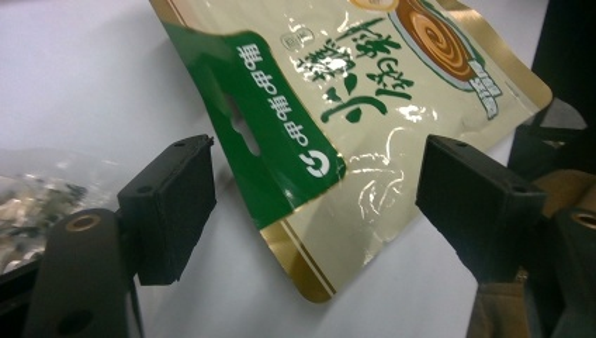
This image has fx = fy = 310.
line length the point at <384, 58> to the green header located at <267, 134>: 7 cm.
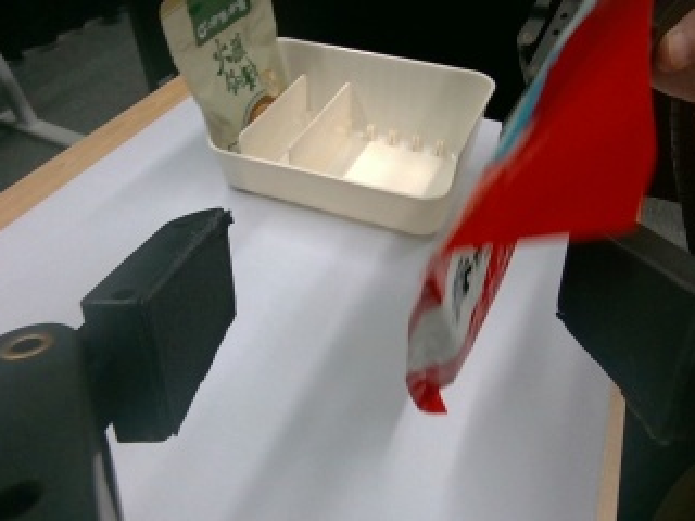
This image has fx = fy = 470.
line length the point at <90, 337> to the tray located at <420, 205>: 32 cm.
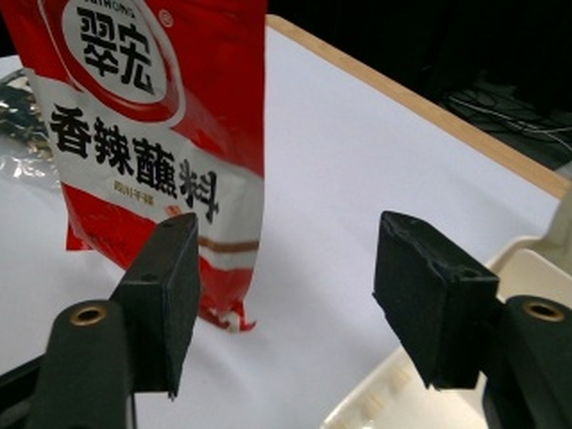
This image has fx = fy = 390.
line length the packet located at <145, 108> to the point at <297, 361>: 18 cm.
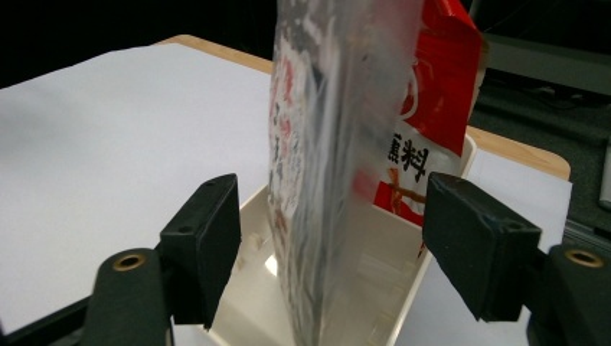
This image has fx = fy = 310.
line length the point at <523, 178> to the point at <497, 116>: 152 cm.
